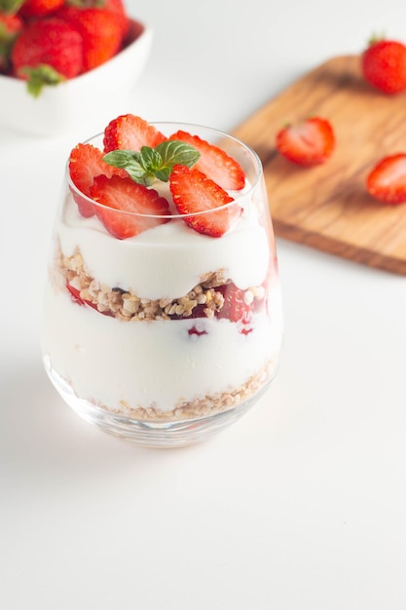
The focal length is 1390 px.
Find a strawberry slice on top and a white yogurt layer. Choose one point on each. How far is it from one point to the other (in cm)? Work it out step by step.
Strawberry slice on top: at (128, 206), depth: about 47.6 cm
White yogurt layer: at (153, 354), depth: about 48.3 cm
Offset in the image plane: about 5.2 cm
Depth offset = 48.3 - 47.6 = 0.7 cm
Straight-line distance = sqrt(offset in the image plane^2 + depth offset^2) = sqrt(5.2^2 + 0.7^2) = 5.2 cm
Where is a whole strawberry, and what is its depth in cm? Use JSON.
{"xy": [47, 53], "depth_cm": 72.9}
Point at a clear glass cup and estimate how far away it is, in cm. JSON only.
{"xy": [164, 316], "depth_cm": 47.5}
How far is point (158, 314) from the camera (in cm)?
47.5
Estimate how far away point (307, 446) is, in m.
0.54
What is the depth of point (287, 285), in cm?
64.2
